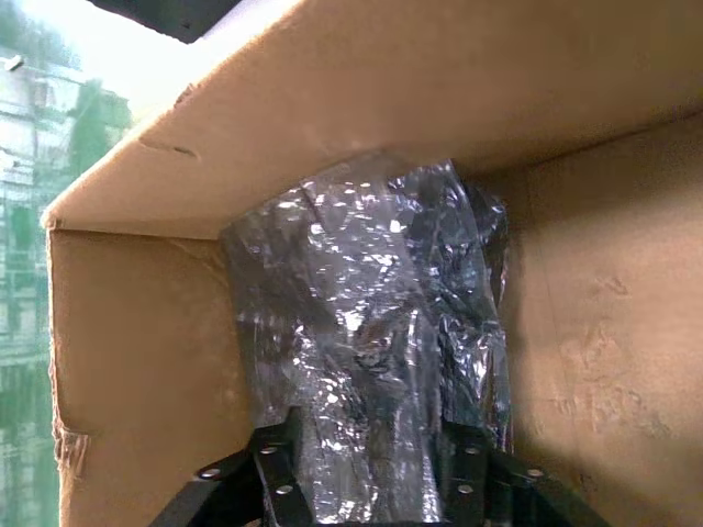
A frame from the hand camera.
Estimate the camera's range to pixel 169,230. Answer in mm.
242 mm
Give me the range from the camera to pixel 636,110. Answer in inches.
6.5 in
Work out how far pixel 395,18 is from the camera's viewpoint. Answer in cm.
10.2 cm
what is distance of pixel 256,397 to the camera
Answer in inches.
10.4 in
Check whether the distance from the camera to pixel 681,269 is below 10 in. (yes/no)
yes
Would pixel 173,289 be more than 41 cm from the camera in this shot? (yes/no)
no
